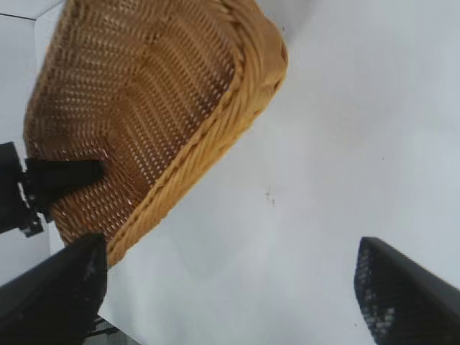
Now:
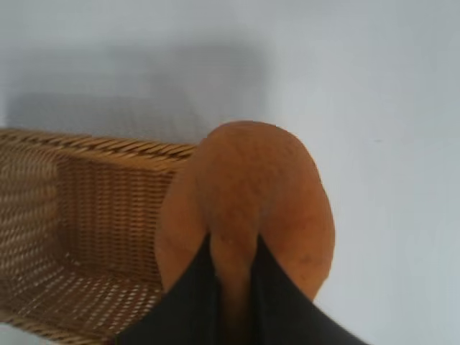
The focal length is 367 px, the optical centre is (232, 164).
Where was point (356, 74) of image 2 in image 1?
out of view
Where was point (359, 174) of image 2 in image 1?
out of view
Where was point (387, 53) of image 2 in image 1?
out of view
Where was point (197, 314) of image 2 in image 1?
on the gripper
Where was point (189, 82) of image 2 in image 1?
[335, 15]
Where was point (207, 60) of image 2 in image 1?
out of view
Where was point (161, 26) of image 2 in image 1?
out of view
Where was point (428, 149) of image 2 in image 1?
out of view
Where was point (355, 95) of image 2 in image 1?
out of view
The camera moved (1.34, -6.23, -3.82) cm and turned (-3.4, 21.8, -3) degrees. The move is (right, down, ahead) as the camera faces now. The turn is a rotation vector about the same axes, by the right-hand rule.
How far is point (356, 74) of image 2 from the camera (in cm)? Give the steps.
Same point in image 1: out of view, so can't triangulate
Depth by eye ≈ 29.7 cm
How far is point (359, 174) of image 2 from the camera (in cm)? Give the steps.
Same point in image 1: out of view, so can't triangulate
Depth by eye ≈ 30.2 cm
